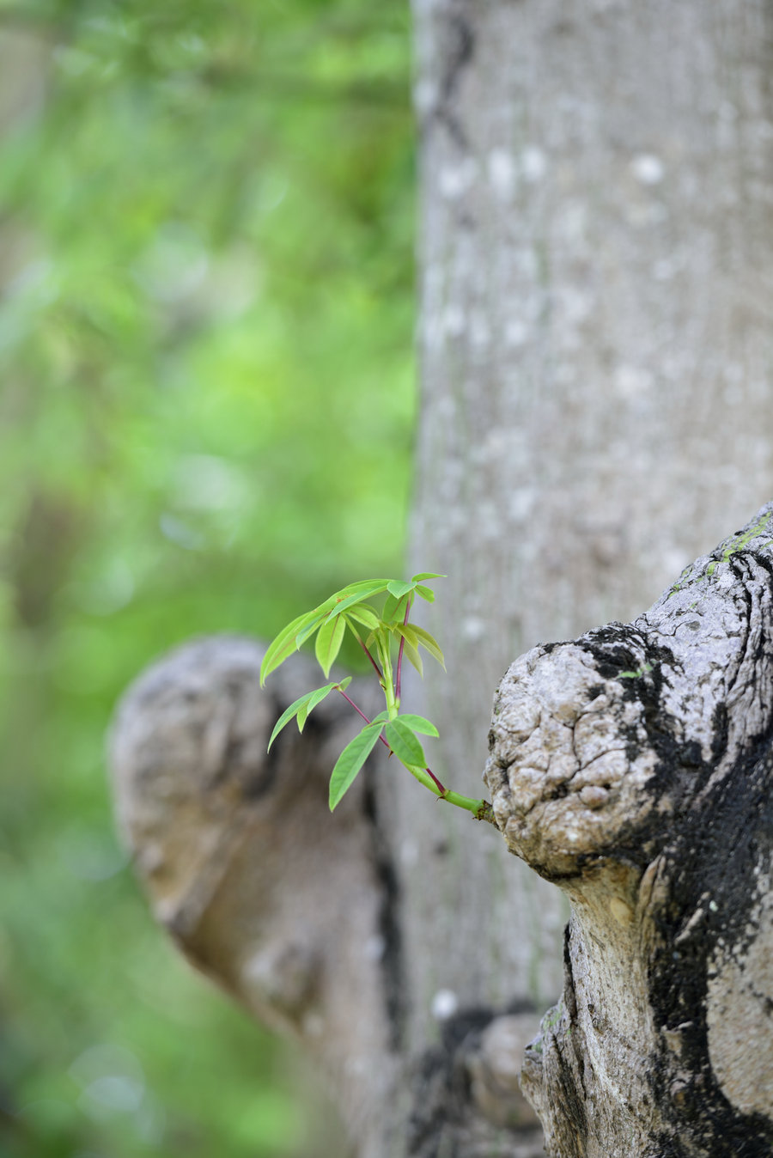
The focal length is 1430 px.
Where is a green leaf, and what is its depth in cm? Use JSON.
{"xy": [352, 761], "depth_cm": 60.0}
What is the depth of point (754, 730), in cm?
57.4
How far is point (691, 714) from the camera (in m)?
0.573
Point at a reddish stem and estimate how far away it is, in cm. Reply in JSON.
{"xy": [384, 740], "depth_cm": 59.1}
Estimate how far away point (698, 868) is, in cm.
55.9
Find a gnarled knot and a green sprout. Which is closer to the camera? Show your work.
Gnarled knot: pixel (572, 749), depth ≈ 56.2 cm
Green sprout: pixel (386, 668), depth ≈ 62.3 cm
Comparison: 56.2 < 62.3
Answer: gnarled knot
